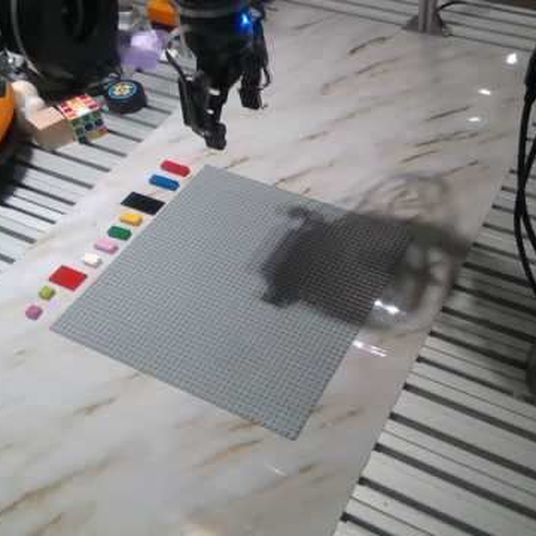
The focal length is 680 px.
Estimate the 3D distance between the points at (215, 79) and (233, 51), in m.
0.039
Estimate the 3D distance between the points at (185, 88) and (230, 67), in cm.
5.7
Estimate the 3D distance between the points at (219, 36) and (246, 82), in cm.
13.0
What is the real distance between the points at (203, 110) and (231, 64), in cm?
6.1
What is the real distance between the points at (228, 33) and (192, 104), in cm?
8.4
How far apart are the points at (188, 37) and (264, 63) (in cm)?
12.6
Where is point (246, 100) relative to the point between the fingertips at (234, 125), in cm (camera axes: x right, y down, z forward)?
1.2, -3.6, 2.2
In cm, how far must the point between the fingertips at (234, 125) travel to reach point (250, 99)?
4.4
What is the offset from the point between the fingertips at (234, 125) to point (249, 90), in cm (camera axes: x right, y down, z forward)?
1.7, -4.5, 0.8
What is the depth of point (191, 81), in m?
0.713
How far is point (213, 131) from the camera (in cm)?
77.6
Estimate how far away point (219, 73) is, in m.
0.742
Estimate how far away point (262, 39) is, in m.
0.799
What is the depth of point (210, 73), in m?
0.730
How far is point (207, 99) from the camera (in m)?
0.757
